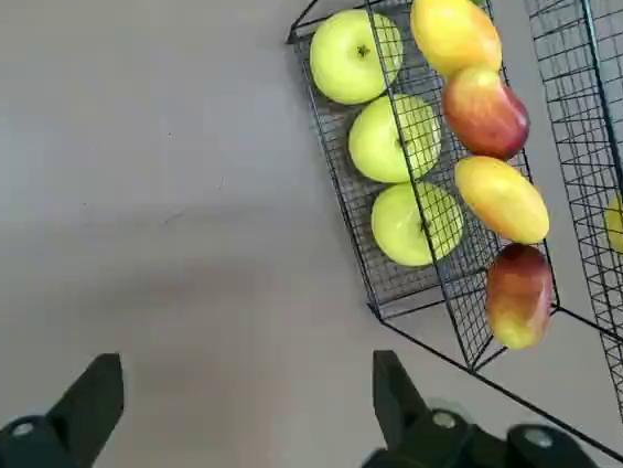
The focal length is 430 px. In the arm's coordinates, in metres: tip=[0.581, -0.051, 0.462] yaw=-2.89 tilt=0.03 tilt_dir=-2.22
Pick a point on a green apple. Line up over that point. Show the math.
Green apple: pixel (375, 137)
Spot straight below the gripper: (261, 213)
Offset right in the image ≈ 0.136 m
Offset up in the image ≈ 0.099 m
Image right, in the arm's axes = (cos(yaw), sin(yaw)) = (cos(-2.89), sin(-2.89)) = (-0.969, -0.249)
Image up, in the arm's axes = (-sin(yaw), cos(yaw)) = (0.249, -0.969)
Move = offset right * image right + offset up * image up = 0.136 * (-0.969, -0.249) + 0.099 * (0.249, -0.969) = (-0.107, -0.130) m
Target = tip + move = (0.581, -0.051) + (-0.107, -0.130) = (0.474, -0.181) m
Distance to move = sqrt((-0.107)^2 + (-0.130)^2) = 0.168 m
Lined up to begin with (within 0.02 m)? 0.168 >= 0.02, so no
